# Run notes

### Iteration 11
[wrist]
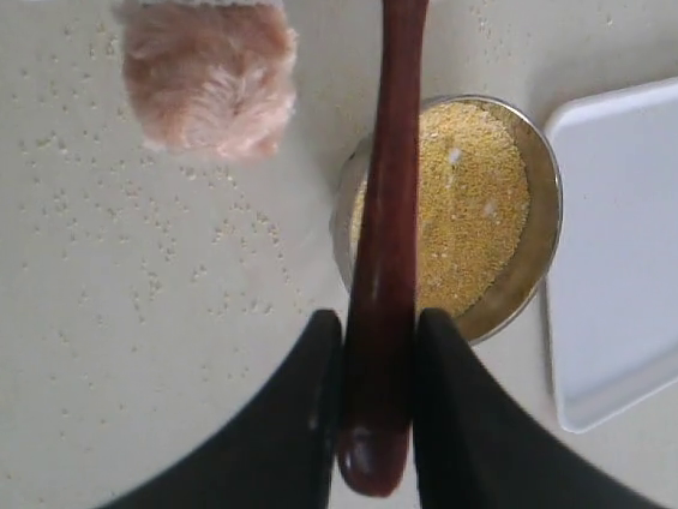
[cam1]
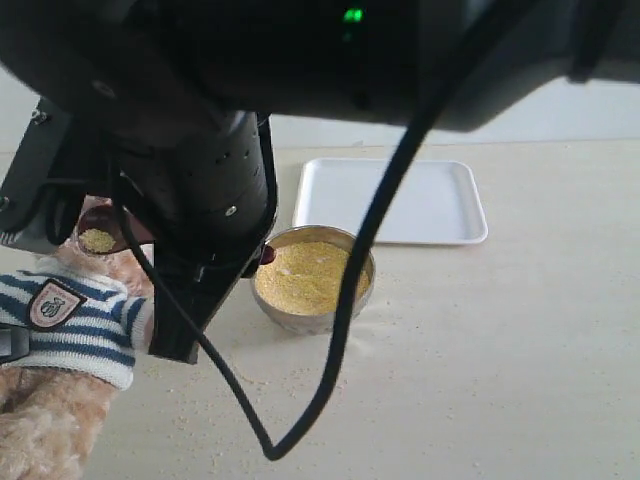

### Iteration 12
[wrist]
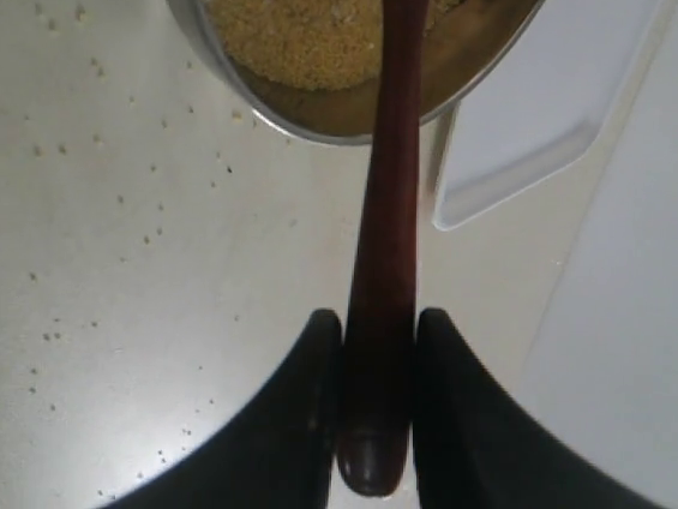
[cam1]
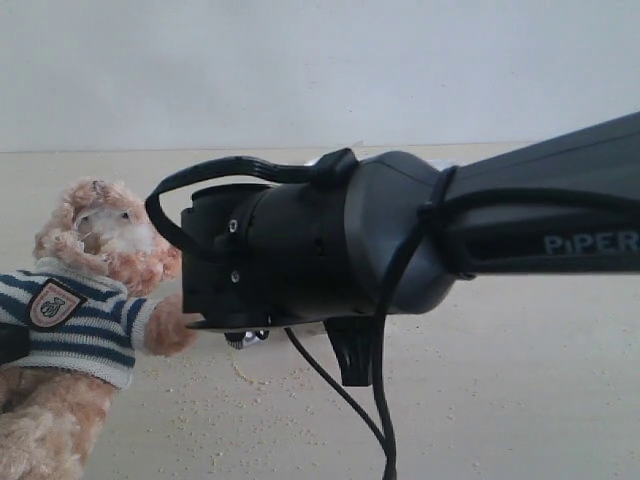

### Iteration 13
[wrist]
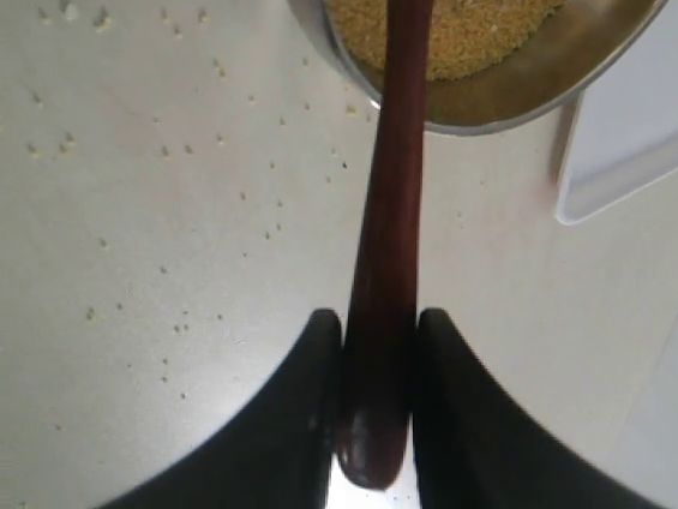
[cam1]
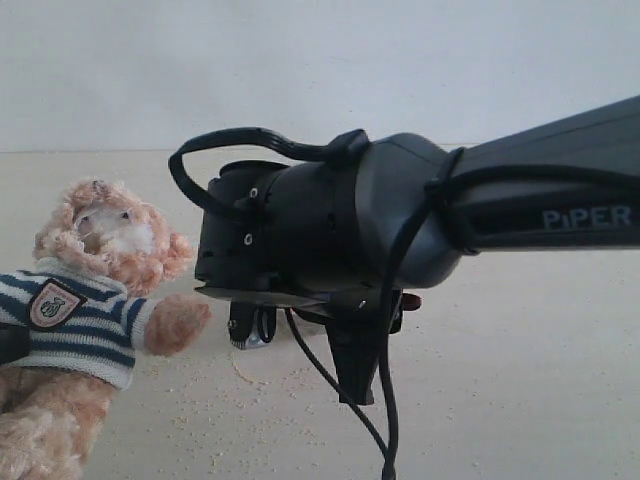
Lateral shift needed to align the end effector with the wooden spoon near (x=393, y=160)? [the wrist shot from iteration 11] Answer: Should be 0.1 in right.
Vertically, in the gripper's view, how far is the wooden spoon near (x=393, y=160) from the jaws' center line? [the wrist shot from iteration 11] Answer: Target offset 1.5 in up.
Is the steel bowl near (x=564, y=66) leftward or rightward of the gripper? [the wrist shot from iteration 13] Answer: Looks like right.
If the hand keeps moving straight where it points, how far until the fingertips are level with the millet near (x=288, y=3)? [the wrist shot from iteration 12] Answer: 2.6 in or so.
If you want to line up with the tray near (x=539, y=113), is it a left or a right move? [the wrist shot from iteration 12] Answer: For the tray near (x=539, y=113), it's right.
